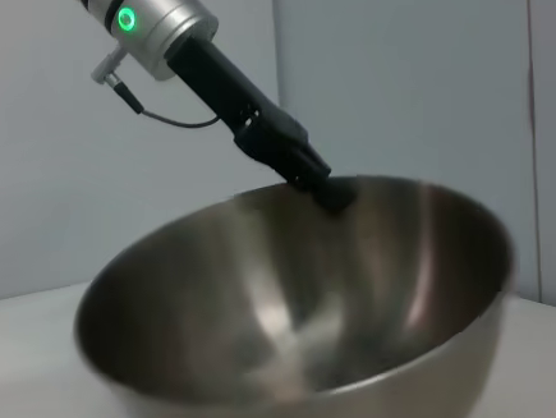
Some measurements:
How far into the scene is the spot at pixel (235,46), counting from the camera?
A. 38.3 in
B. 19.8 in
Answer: A
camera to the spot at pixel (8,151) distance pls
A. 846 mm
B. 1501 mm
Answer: A
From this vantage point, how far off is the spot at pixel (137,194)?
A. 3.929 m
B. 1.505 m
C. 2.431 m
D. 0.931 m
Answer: D
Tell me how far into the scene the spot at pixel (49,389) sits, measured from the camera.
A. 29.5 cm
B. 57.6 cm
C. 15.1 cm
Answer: B
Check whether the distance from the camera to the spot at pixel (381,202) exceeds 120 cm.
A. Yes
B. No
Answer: B
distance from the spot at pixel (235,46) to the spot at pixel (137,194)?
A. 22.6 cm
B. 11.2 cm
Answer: A
